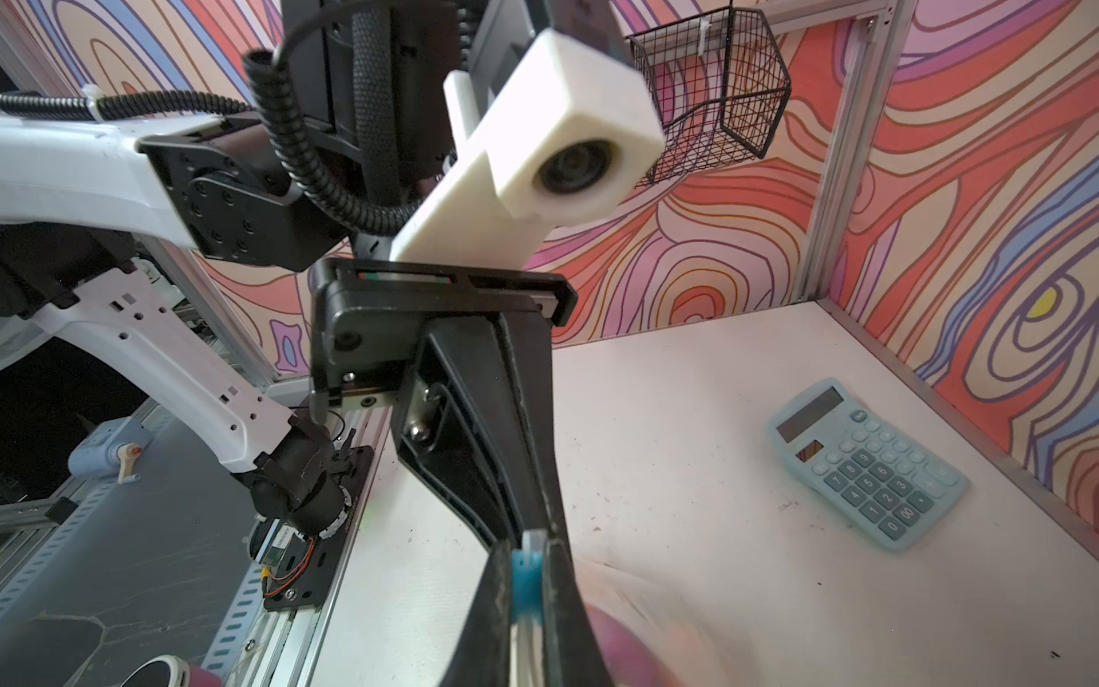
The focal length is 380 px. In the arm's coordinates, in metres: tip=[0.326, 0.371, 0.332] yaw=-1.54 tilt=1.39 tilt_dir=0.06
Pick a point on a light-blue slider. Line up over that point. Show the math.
Light-blue slider: at (525, 580)
Spot straight below the gripper: below the picture
Error right in the picture: about 0.002 m
Error up in the picture: about -0.007 m (measured parallel to the ground, though from here the point appears above the landing spot)
Picture right, in the arm's axes = (cos(yaw), sin(yaw)) = (cos(-1.54), sin(-1.54)) = (0.031, -1.000)
Picture up, in the arm's axes = (-sin(yaw), cos(yaw)) = (1.000, 0.031)
Move = error right * picture right + error up * picture up = 0.002 * (0.031, -1.000) + (-0.007) * (1.000, 0.031) = (-0.007, -0.002) m
New position = tip + move = (0.326, 0.371) + (-0.007, -0.002) = (0.319, 0.369) m
Length of the move = sqrt((-0.007)^2 + (-0.002)^2) = 0.007 m
Lined up to begin with (within 0.02 m)? 0.007 < 0.02, so yes
